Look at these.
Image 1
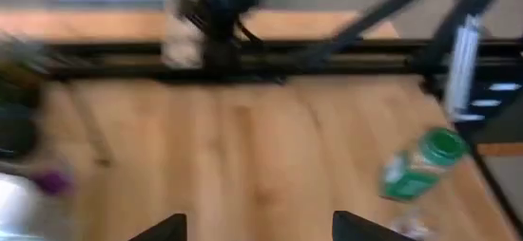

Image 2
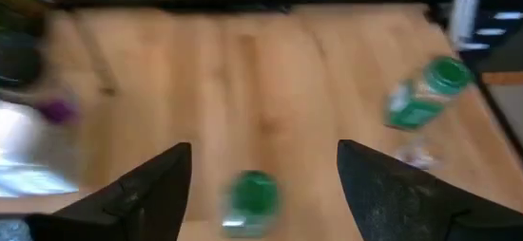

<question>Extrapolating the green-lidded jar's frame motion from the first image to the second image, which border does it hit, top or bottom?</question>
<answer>Top.</answer>
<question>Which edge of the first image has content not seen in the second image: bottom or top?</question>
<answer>Top.</answer>
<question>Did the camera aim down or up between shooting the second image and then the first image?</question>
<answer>Up.</answer>
